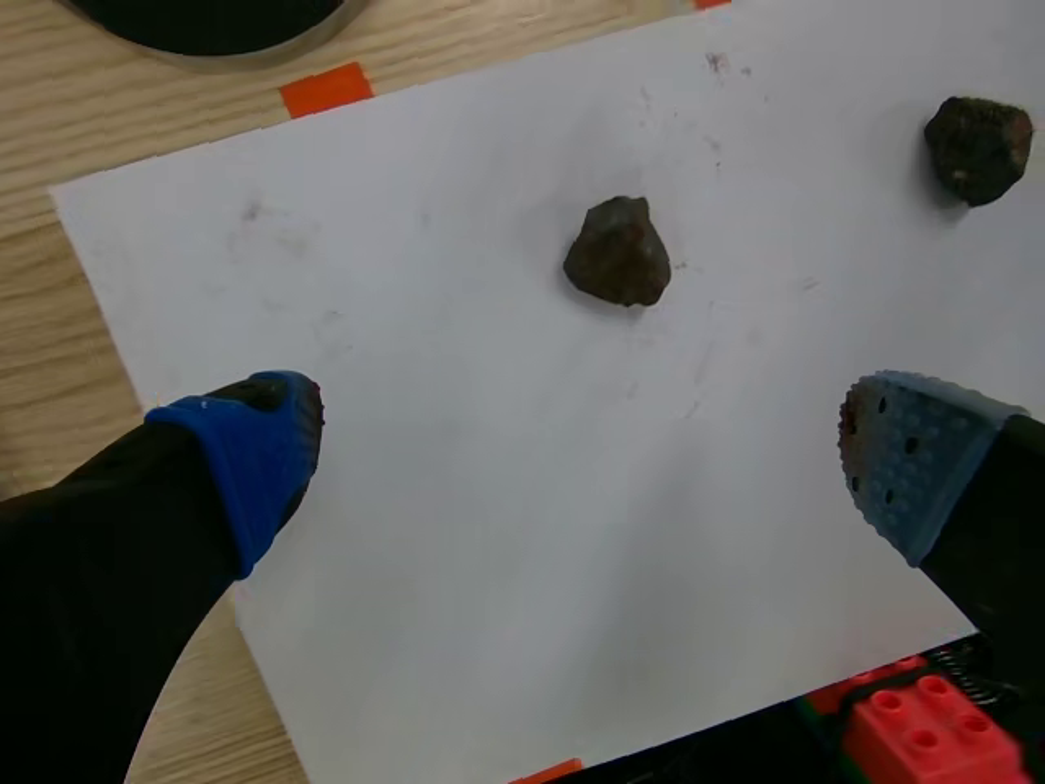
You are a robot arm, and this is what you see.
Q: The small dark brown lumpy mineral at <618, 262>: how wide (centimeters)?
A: From the image, the width of the small dark brown lumpy mineral at <618, 262> is estimated at 2.4 centimeters.
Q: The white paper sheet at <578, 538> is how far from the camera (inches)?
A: The distance between the lens and the white paper sheet at <578, 538> is 7.4 inches.
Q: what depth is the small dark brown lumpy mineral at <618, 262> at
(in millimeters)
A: Measured from the camera, the small dark brown lumpy mineral at <618, 262> is 152 millimeters away.
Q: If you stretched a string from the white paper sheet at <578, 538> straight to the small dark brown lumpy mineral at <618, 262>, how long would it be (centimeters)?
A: The straight-line distance between the white paper sheet at <578, 538> and the small dark brown lumpy mineral at <618, 262> is 8.1 centimeters.
